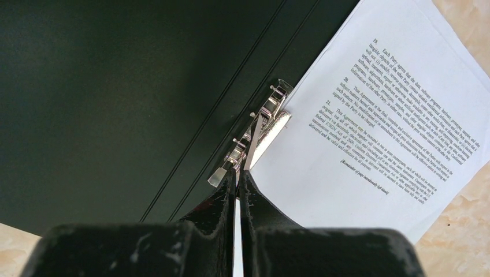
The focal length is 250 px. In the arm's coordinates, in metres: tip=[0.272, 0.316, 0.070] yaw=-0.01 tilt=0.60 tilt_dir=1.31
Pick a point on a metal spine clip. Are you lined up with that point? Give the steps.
Metal spine clip: at (271, 116)
Spot straight below the gripper: (228, 147)
Offset right in the image ≈ 0.034 m
Offset up in the image ≈ 0.024 m
Image right, in the arm's axes = (cos(yaw), sin(yaw)) = (cos(-0.01), sin(-0.01)) = (1.000, -0.010)
Image up, in the arm's axes = (-sin(yaw), cos(yaw)) = (0.010, 1.000)
Move = offset right * image right + offset up * image up = 0.034 * (1.000, -0.010) + 0.024 * (0.010, 1.000) = (0.034, 0.024) m
Goal = tip + move = (0.272, 0.316) + (0.034, 0.024) = (0.306, 0.340) m
Distance to move = sqrt(0.034^2 + 0.024^2) = 0.042 m
Lined up (within 0.02 m)? 0.042 >= 0.02, so no
